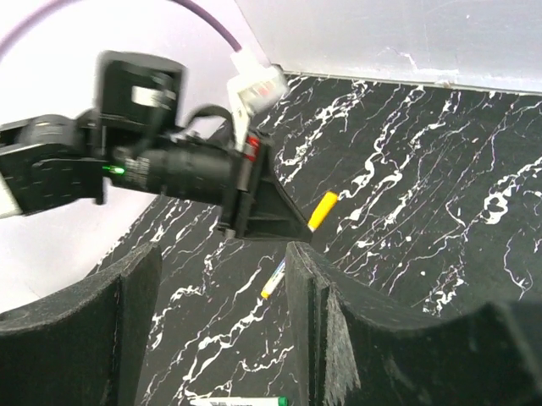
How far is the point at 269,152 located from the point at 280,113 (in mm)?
428

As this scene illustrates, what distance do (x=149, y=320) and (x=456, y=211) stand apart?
41.7 cm

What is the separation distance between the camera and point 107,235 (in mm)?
739

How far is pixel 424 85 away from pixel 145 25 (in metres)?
0.510

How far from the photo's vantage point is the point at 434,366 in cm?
4.7

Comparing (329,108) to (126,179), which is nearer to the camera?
(126,179)

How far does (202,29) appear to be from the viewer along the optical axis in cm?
75.5

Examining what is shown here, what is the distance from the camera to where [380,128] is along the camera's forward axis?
23.09 inches

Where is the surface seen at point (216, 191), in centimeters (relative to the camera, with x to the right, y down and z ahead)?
(-5.0, -1.0, 33.3)

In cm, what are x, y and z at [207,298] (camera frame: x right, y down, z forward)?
(-9.4, 14.1, 53.7)

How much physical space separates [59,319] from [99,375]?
1.9 centimetres

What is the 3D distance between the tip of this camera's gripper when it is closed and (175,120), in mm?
196

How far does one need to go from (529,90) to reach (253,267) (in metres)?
0.440

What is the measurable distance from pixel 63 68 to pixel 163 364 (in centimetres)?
51.9

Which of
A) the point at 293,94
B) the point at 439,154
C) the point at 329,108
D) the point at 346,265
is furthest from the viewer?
the point at 293,94

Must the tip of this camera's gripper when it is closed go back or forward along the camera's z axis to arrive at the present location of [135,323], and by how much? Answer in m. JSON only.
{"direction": "back", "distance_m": 0.042}

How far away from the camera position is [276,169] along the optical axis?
63.9 centimetres

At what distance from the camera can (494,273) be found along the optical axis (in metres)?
0.388

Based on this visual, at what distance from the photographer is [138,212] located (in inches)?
29.82

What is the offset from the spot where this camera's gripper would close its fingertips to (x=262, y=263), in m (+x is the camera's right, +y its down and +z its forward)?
(0.006, 0.069, 0.384)

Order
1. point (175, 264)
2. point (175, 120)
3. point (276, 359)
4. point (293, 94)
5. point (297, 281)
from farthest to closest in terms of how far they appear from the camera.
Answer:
1. point (293, 94)
2. point (175, 264)
3. point (276, 359)
4. point (175, 120)
5. point (297, 281)

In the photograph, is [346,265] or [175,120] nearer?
[175,120]

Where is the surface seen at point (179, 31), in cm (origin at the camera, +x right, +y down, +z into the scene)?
(-18.3, -34.4, 72.5)

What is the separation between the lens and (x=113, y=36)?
64.7cm

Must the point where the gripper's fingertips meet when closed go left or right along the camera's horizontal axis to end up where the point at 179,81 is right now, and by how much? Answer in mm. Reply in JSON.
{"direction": "left", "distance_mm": 54}

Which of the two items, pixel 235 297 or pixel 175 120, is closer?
pixel 175 120

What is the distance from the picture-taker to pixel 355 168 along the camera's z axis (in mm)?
561
